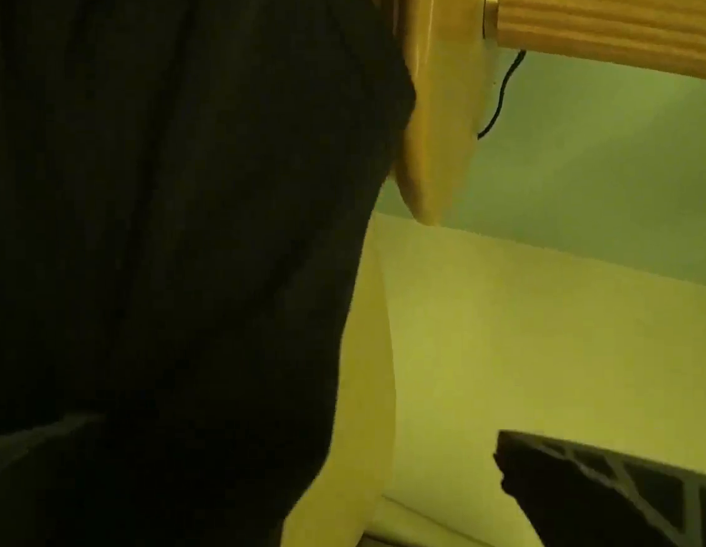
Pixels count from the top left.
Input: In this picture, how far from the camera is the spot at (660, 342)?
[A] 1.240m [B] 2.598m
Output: [A]
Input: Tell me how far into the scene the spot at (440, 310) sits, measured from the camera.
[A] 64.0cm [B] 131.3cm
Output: [B]
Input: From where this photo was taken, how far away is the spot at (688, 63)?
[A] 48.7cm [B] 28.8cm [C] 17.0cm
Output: [A]
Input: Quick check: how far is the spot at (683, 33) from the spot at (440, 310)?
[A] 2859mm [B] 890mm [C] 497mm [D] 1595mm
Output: [B]
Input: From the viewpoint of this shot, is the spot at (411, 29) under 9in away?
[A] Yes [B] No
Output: [B]
